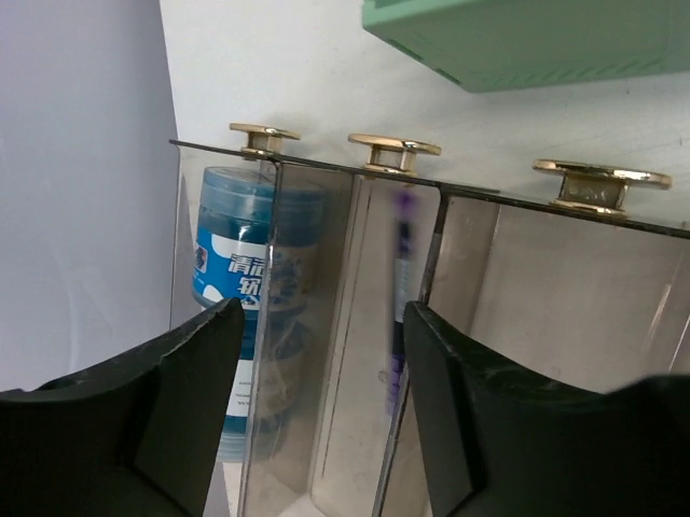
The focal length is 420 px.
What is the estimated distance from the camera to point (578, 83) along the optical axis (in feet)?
0.548

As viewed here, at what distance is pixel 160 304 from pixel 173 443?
272 mm

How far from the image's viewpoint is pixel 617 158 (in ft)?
0.528

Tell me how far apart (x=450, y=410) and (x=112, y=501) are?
6.6 centimetres

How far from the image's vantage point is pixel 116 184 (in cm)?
32.7

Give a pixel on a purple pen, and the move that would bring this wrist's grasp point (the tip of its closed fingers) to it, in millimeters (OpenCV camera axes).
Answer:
[400, 263], offset (39, -16, 75)

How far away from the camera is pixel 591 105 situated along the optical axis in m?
0.165

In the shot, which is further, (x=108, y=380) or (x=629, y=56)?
(x=629, y=56)

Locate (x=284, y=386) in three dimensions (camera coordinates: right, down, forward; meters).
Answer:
(-0.030, 0.069, 0.237)

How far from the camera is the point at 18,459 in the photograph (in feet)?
0.176

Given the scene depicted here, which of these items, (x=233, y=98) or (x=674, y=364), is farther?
(x=233, y=98)

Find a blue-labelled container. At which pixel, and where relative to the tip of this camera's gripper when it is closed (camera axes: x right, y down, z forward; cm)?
[242,270], offset (-4.2, -1.3, 6.2)

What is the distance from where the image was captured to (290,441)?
0.836 ft

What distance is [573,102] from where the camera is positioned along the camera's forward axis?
0.169 meters

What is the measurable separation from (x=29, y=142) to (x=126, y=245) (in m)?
0.093

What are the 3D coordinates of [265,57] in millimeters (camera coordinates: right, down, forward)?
(-45, -131, 269)

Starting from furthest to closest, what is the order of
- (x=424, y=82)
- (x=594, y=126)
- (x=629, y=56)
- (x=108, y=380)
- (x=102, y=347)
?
(x=102, y=347), (x=424, y=82), (x=594, y=126), (x=629, y=56), (x=108, y=380)

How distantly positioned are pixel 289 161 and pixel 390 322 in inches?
3.98

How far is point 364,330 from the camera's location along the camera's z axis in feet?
0.796
